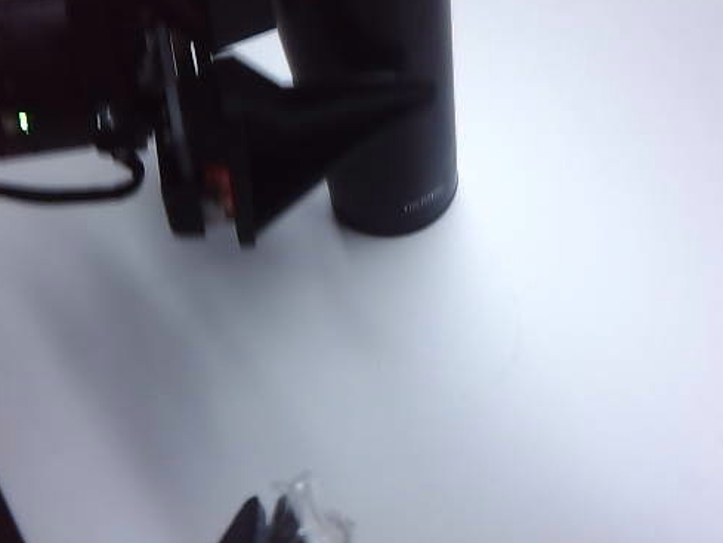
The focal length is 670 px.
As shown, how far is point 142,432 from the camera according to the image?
301mm

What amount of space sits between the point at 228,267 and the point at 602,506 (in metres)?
0.20

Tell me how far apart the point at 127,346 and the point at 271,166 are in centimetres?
15.0

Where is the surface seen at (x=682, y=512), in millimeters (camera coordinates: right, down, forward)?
(117, 88, 258)

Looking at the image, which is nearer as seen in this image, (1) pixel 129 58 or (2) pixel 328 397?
(1) pixel 129 58

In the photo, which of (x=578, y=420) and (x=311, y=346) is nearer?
(x=578, y=420)

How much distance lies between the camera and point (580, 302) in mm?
300

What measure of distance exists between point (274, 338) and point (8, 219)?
17.9cm

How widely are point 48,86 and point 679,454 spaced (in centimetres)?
26.5

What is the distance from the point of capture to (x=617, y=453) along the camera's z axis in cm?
27.0

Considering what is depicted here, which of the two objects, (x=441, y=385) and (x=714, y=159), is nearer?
(x=441, y=385)

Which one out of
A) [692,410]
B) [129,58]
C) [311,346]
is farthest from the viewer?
[311,346]

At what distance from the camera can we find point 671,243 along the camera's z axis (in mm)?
306

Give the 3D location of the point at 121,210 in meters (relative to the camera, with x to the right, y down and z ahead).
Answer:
(-0.131, -0.033, 0.361)

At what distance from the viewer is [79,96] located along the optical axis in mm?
222

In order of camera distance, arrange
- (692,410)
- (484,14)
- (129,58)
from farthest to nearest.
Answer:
(484,14), (692,410), (129,58)

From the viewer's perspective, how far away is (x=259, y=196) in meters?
0.22

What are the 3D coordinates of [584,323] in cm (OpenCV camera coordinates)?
(9.6, 2.2, 29.5)

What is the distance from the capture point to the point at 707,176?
31.9 centimetres

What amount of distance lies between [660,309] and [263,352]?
17.3 centimetres

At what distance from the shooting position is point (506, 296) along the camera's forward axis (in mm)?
306

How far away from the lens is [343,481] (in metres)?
0.28

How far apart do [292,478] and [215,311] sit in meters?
0.09
